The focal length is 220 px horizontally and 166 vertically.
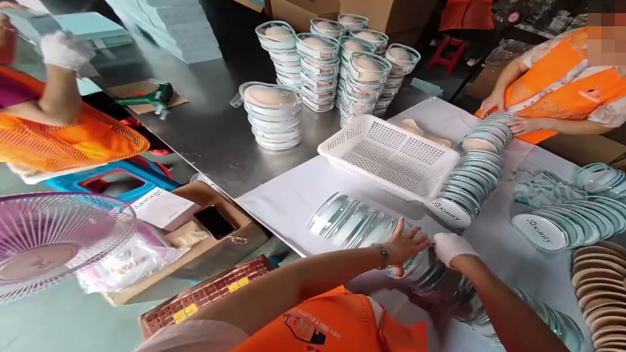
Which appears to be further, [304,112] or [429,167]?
[304,112]

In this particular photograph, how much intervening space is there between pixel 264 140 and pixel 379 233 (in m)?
0.570

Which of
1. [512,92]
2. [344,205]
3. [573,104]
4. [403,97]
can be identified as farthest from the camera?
[403,97]

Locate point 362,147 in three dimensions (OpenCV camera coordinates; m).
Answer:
(0.196, -0.147, 0.840)

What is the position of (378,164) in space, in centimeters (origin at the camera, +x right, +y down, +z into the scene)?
(24.2, -5.7, 78.4)

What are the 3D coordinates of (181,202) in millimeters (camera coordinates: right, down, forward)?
(-479, 130, 944)

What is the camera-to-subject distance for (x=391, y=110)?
1.077 meters

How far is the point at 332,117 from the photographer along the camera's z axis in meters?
1.066

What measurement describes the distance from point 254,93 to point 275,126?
134 mm

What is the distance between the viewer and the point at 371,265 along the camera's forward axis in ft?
1.214

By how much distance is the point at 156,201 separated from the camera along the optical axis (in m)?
0.975

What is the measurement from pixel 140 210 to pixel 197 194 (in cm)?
18.7

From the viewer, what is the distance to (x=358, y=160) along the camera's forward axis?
0.800 metres

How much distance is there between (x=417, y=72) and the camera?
2.644 meters

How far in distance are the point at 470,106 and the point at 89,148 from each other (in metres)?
2.935

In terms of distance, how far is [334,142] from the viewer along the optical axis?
744mm

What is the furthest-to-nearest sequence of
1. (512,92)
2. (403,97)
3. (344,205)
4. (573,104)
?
(403,97)
(512,92)
(573,104)
(344,205)

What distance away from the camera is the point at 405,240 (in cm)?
46.1

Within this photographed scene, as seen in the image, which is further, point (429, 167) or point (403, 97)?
point (403, 97)

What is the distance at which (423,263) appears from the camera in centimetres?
46.1

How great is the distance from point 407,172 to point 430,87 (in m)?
0.982

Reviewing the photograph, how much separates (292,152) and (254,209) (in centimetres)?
34.1
